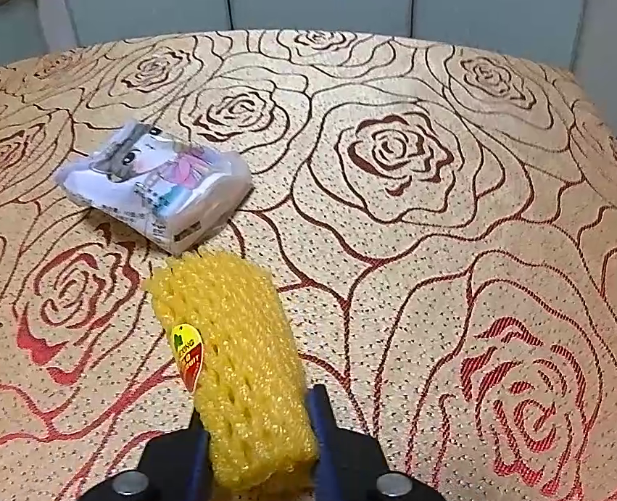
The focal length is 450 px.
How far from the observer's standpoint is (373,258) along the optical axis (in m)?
0.174

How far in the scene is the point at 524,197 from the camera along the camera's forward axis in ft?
0.656

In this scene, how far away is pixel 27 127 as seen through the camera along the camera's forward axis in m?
0.276

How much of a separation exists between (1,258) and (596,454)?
262 mm

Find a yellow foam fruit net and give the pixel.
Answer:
[233,375]

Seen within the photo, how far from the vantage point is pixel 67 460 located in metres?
0.115

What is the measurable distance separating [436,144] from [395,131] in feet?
0.078

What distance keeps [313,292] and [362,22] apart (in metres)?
0.813

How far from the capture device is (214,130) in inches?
9.64

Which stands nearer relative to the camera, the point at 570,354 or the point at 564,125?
the point at 570,354

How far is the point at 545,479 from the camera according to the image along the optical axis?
0.359 ft

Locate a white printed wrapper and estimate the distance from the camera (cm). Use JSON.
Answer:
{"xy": [153, 185], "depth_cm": 16.0}

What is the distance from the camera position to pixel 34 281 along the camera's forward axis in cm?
16.9

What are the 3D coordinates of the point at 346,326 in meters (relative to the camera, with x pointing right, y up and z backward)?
(0.013, -0.026, -0.151)

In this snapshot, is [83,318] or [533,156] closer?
[83,318]

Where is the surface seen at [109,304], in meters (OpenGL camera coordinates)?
(-0.077, -0.020, -0.159)

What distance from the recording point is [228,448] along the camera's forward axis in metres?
0.092

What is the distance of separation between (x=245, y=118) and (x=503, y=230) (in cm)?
15.6

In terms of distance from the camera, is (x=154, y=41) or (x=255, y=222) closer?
(x=255, y=222)
